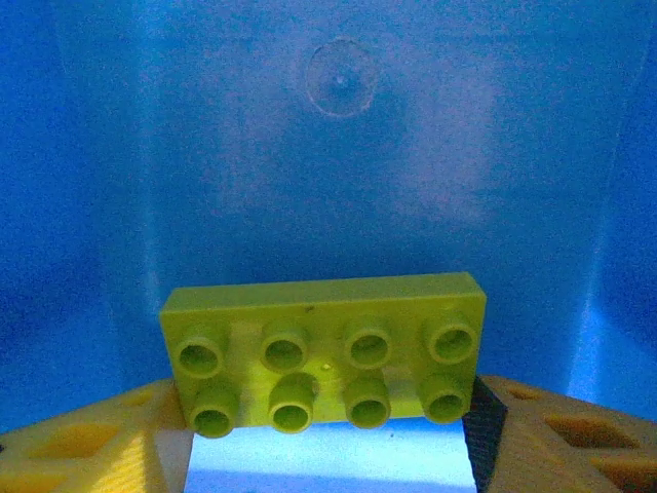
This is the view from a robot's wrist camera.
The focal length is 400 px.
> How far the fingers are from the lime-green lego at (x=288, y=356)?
Approx. 1.9 cm
